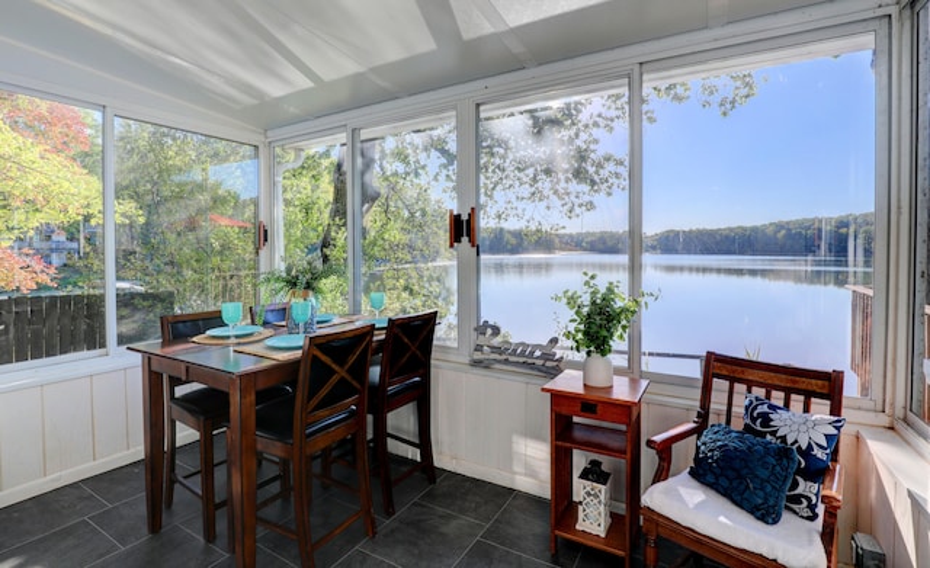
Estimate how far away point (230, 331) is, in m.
2.439
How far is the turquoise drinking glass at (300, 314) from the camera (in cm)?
240.4
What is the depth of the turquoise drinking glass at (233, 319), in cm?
226.8
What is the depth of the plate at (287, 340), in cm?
222.7
